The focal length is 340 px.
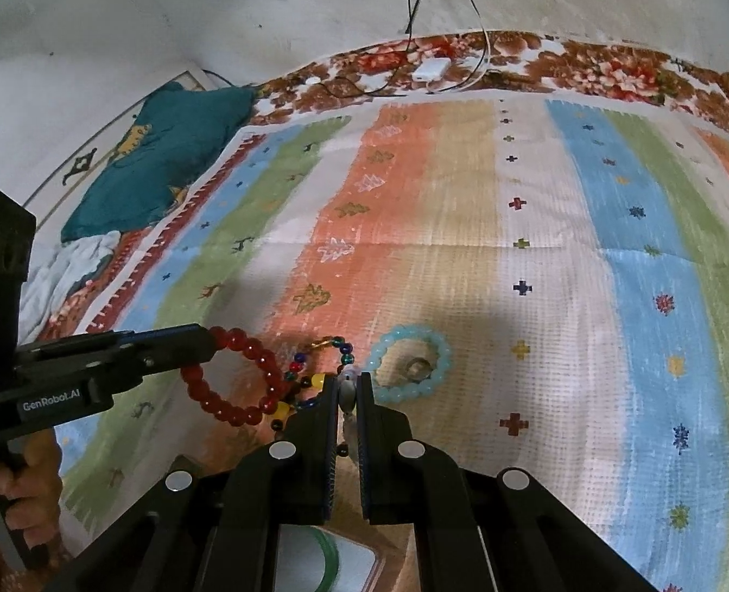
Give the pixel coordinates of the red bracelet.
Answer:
[232,381]

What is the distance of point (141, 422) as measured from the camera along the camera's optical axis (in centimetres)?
26.8

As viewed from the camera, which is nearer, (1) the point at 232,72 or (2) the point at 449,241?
(2) the point at 449,241

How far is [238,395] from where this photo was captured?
0.267m

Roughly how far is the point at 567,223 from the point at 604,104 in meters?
0.422

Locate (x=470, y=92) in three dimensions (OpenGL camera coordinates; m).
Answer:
(0.217, 0.412, -0.560)

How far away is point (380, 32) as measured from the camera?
765 millimetres

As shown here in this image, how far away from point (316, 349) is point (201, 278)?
224mm

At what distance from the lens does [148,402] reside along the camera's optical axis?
0.286 meters

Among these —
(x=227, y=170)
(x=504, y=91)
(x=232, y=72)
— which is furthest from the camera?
(x=232, y=72)

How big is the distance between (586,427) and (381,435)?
6.85 inches

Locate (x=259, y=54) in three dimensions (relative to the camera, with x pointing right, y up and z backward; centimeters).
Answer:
(-35.5, 84.7, -89.6)

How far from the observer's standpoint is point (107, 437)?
266 millimetres

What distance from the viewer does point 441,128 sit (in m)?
0.484

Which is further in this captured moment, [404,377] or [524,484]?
[404,377]

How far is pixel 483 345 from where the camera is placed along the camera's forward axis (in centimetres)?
24.2

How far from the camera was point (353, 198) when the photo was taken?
41.7 centimetres

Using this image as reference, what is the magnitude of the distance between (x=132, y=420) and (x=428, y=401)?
30.2 cm
